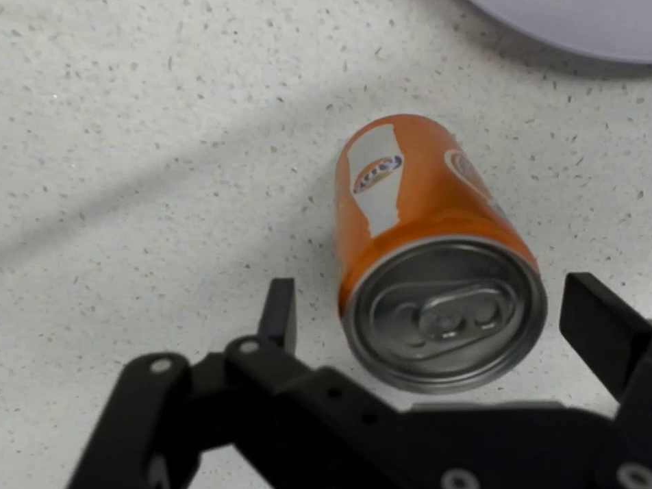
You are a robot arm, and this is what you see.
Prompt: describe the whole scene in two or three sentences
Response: An orange drink can sits on a pale speckled surface with its silver pull-tab end facing the camera. Black gripper fingers are on either side of it at the bottom of the view. Part of a pale, greyish-purple object with a curved edge shows in the top right corner.

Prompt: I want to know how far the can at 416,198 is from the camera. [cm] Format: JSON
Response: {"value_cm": 14.2}

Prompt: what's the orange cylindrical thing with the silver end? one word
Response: Can

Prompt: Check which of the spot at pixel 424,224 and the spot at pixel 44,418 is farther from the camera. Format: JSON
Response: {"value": "spot at pixel 44,418"}

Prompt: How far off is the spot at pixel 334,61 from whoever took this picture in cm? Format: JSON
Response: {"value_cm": 19.9}

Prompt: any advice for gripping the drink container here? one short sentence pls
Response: Close the fingers gently around its sides so the thin metal doesn't dent, and keep clear of the pull tab.

